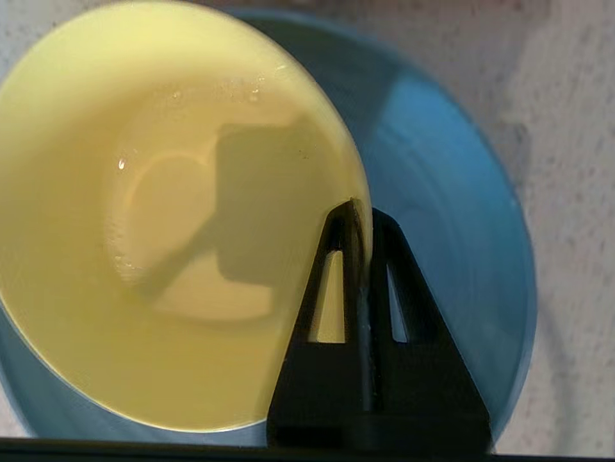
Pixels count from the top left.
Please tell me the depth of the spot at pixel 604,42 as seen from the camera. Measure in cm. about 15.7 centimetres
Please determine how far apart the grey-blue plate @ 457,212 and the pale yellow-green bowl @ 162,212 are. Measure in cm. about 12.0 centimetres
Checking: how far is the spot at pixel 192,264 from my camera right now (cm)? about 18.0 centimetres
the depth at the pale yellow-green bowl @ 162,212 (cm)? about 17.9 centimetres
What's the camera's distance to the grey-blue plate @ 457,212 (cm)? about 15.9 centimetres
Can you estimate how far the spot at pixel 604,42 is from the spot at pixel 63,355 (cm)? about 24.1 centimetres
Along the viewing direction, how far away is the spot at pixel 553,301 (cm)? about 16.8 centimetres
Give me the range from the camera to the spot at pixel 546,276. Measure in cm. about 16.6 centimetres
